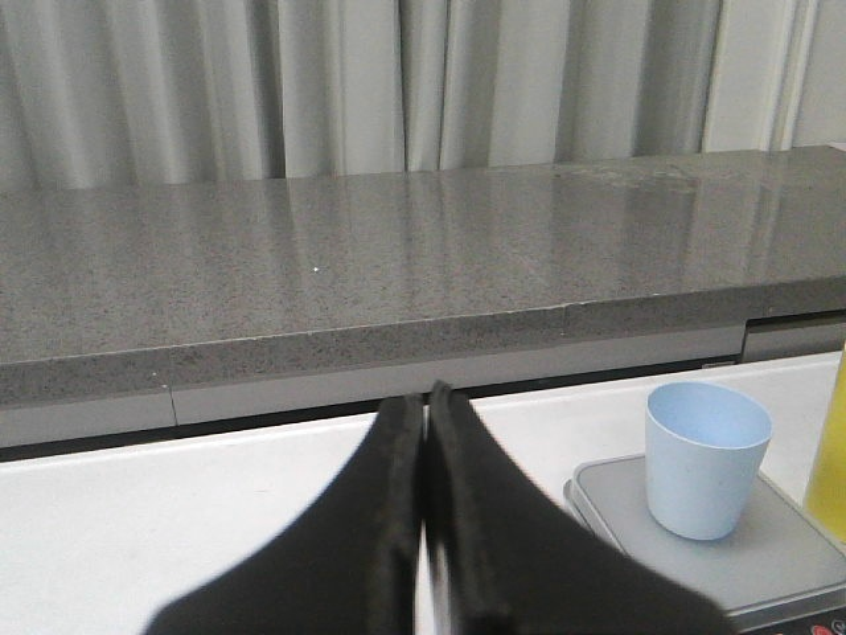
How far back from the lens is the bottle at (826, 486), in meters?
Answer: About 0.472 meters
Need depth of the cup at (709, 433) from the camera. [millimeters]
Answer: About 447 millimeters
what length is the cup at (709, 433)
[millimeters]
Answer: About 101 millimeters
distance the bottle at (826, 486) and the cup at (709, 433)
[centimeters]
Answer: About 10.9 centimeters
